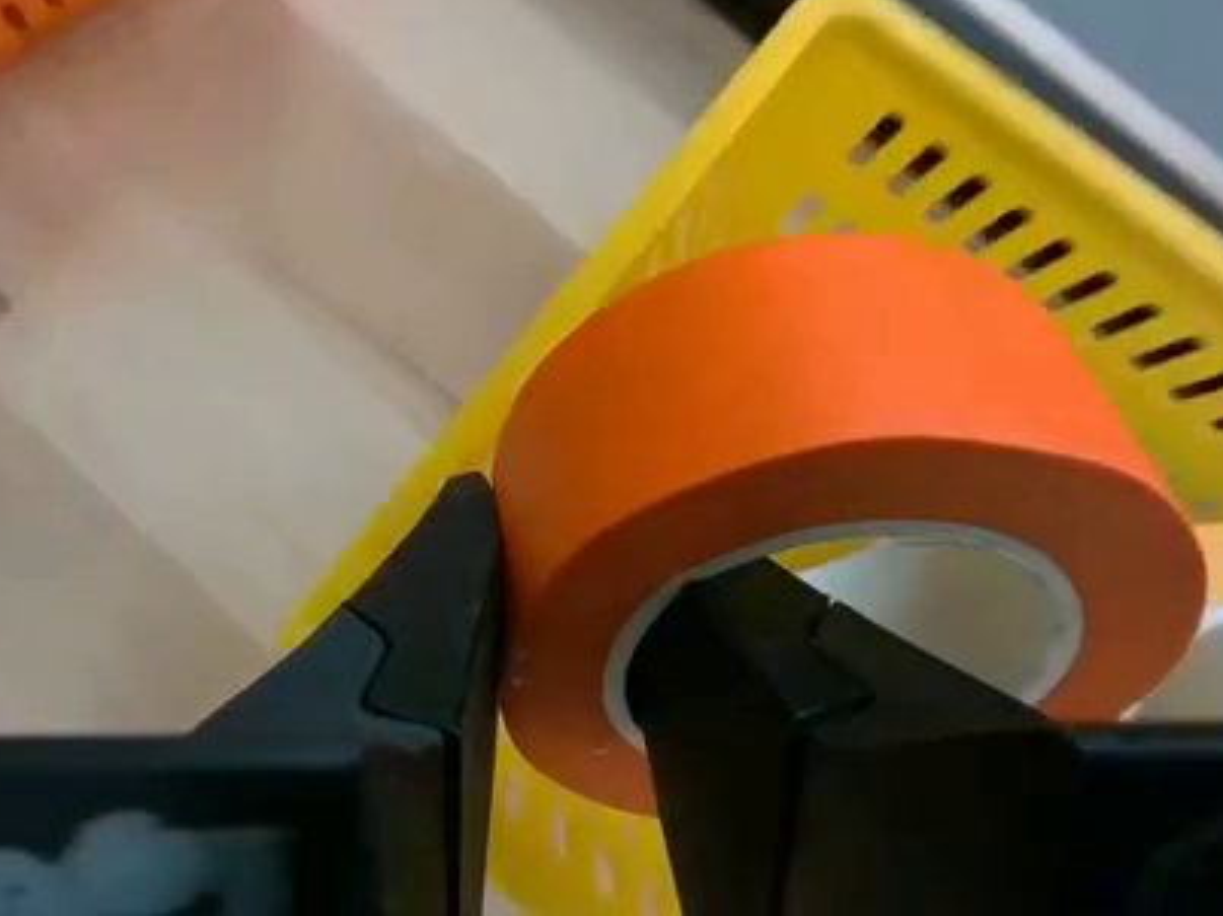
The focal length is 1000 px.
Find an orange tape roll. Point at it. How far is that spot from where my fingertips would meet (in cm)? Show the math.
Where the fingertips would meet: pixel (577, 533), depth ≈ 10.9 cm
Orange tape roll: pixel (850, 430), depth ≈ 7.1 cm
Forward = object depth - fingertip depth = 7.1 - 10.9 = -3.8 cm
Right of the fingertips ≈ 1.6 cm
Down from the fingertips ≈ -1.4 cm
Straight-line distance = √(forward² + right² + down²) = √((-3.8)² + 1.6² + (-1.4)²) = 4.4 cm
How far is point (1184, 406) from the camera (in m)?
0.14
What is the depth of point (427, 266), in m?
0.18
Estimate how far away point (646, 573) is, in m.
0.08
